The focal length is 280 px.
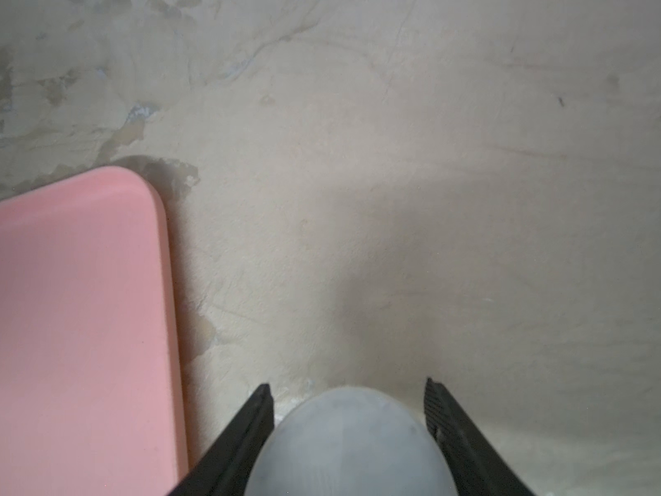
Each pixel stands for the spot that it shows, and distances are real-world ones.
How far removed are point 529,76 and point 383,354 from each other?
0.152 m

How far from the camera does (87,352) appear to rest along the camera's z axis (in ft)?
0.529

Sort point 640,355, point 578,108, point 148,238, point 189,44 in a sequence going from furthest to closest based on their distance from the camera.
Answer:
point 189,44, point 148,238, point 578,108, point 640,355

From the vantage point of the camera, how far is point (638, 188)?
0.117 metres

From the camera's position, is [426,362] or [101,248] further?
[101,248]

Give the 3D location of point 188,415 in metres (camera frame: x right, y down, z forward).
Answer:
(-0.070, 0.078, 0.145)

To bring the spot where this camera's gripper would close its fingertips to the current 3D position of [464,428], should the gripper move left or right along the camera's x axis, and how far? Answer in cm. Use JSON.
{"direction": "right", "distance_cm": 2.7}

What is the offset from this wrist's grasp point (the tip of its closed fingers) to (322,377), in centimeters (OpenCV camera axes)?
(-1.1, 0.8, 3.9)

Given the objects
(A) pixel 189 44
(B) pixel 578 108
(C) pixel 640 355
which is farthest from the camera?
(A) pixel 189 44

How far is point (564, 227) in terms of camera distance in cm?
12.1

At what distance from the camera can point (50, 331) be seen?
169 millimetres

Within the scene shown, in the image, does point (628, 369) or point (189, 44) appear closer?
point (628, 369)

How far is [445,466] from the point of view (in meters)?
0.073

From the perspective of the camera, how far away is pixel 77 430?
0.506ft

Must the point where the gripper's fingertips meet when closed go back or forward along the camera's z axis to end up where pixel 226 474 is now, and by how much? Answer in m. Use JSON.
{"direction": "back", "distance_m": 0.030}

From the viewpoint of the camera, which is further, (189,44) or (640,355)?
(189,44)

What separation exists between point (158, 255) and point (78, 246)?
6.1cm

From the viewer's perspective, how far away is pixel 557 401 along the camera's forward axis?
11.1 cm

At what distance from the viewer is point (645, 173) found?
0.117m

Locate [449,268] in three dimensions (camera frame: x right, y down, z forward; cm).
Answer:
(5.7, 0.9, 12.9)

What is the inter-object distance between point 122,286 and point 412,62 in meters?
0.200

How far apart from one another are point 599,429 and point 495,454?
8.6cm

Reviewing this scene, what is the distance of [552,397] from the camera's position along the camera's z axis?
0.365 ft

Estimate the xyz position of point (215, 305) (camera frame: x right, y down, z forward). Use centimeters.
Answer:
(-6.0, 2.8, 15.3)

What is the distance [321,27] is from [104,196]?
162 mm

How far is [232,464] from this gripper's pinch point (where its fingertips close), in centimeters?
4.1

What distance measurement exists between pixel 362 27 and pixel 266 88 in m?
0.067
